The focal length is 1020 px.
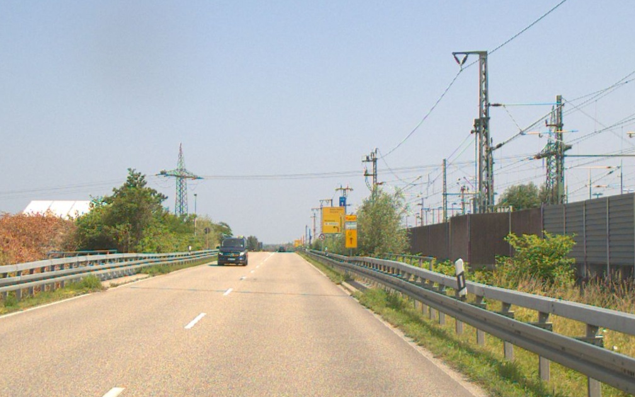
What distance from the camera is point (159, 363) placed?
1319 cm

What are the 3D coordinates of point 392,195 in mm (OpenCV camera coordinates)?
(4881, -188, 66380)

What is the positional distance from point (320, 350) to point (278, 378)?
324 centimetres

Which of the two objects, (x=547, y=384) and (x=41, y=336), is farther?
(x=41, y=336)

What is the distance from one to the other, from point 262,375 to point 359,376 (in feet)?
3.86

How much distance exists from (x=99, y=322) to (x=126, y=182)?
37.2 metres

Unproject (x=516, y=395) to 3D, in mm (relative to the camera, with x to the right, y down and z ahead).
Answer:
(1992, 1876, 10112)

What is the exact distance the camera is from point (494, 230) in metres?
45.8

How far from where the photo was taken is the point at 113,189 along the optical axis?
55814 mm

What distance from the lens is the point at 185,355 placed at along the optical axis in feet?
46.6

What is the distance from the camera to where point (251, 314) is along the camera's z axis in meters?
22.7

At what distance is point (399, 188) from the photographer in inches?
2592

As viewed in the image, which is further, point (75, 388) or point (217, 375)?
point (217, 375)

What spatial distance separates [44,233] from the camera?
5910 cm

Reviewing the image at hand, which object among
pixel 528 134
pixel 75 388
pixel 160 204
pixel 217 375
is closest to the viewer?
pixel 75 388

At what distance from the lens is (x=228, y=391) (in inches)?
424

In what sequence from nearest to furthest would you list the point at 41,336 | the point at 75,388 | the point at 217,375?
the point at 75,388
the point at 217,375
the point at 41,336

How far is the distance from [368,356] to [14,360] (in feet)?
15.8

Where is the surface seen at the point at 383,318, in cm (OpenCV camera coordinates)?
(143, 245, 2179)

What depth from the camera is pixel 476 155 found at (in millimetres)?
50706

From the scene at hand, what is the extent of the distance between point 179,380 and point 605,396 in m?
4.85

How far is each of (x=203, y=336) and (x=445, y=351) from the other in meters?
4.61

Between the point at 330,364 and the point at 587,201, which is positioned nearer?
the point at 330,364
